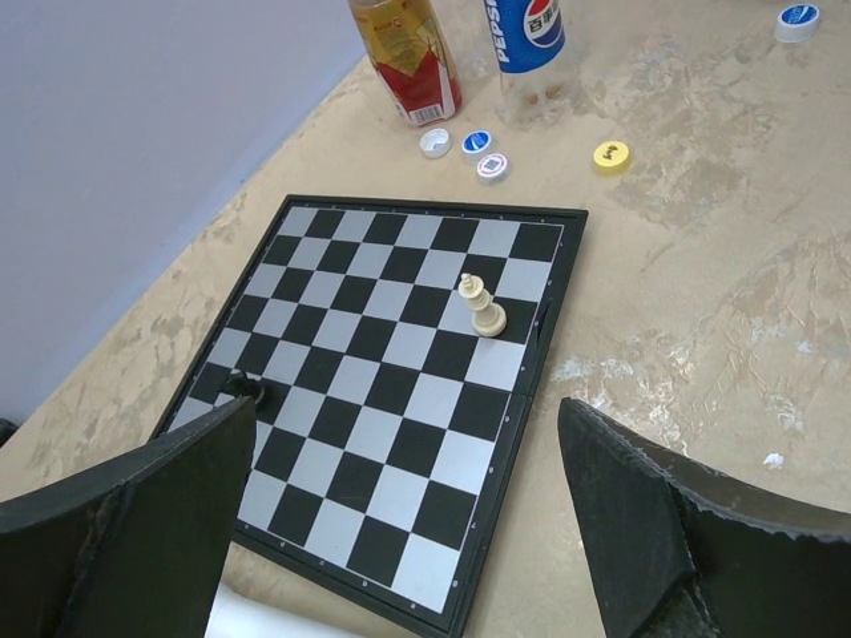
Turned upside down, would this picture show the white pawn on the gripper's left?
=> Yes
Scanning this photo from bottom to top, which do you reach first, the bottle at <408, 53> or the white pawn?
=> The white pawn
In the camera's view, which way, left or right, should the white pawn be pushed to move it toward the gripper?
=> Left
